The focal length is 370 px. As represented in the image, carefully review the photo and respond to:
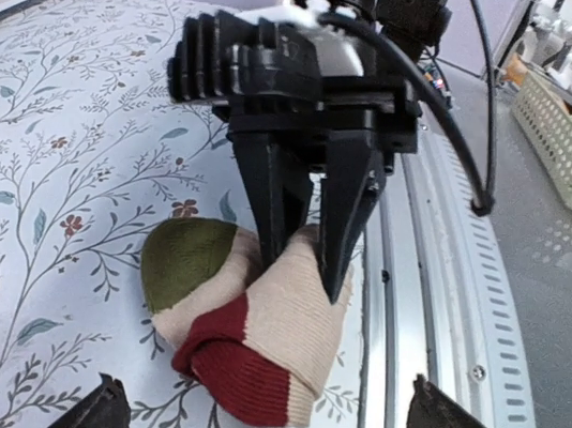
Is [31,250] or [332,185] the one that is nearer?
[332,185]

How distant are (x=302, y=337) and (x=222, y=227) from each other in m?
0.087

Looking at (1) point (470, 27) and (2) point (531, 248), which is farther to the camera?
(1) point (470, 27)

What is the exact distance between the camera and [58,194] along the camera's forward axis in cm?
20.9

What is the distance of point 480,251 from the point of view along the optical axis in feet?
0.881

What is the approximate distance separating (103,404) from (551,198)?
19.08 inches

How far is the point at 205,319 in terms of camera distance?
133 millimetres

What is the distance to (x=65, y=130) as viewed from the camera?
25.3 cm

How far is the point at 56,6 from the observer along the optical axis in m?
0.450

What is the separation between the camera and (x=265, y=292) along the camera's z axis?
147 mm

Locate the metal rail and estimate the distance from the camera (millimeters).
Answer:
(439, 290), 232 millimeters

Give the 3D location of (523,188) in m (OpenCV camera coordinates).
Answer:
(0.277, -0.030, 0.366)

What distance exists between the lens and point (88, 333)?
157 mm

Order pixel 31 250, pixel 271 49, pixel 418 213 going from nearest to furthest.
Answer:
pixel 271 49 → pixel 31 250 → pixel 418 213

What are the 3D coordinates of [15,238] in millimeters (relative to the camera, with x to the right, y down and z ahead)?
(-163, 14, 178)

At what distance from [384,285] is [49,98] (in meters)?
0.323

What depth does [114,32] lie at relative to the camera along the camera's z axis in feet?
1.316

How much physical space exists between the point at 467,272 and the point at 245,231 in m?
0.168
